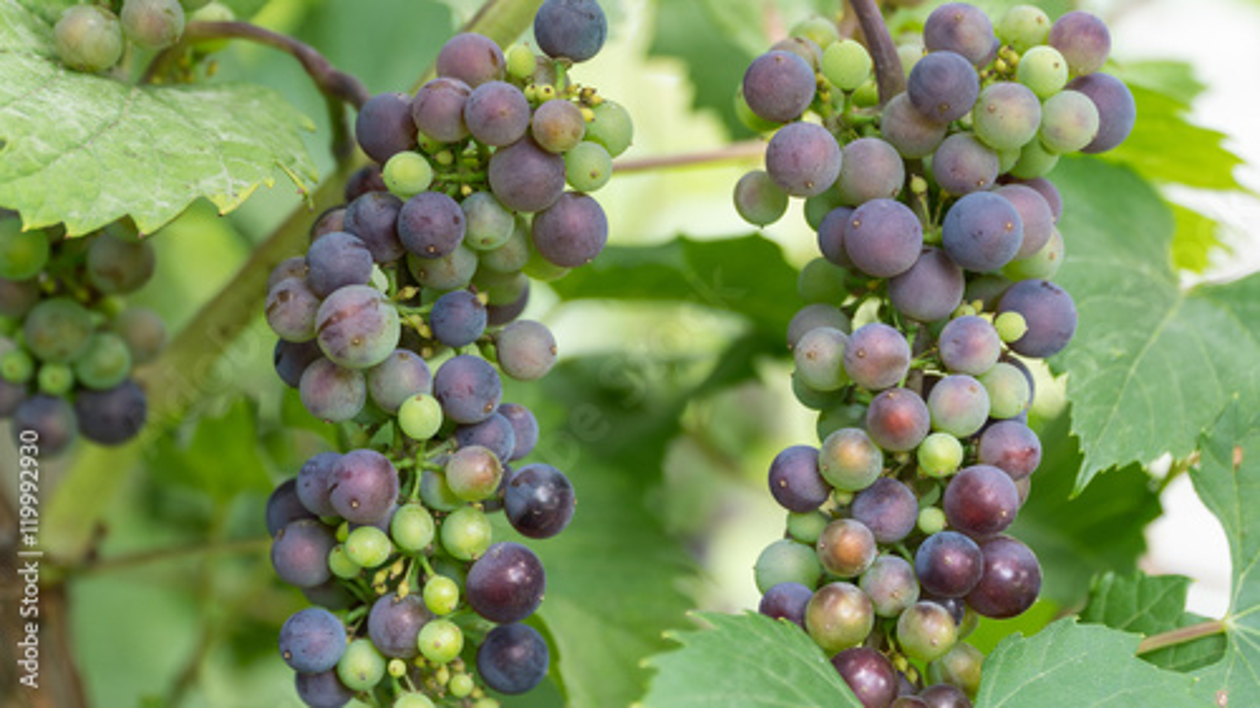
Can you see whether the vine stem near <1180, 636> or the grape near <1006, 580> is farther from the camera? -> the vine stem
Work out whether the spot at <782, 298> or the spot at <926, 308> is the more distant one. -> the spot at <782, 298>
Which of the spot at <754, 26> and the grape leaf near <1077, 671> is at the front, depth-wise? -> the grape leaf near <1077, 671>
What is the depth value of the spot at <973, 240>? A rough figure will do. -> 0.35 m
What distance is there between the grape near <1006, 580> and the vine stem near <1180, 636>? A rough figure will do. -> 0.07 m
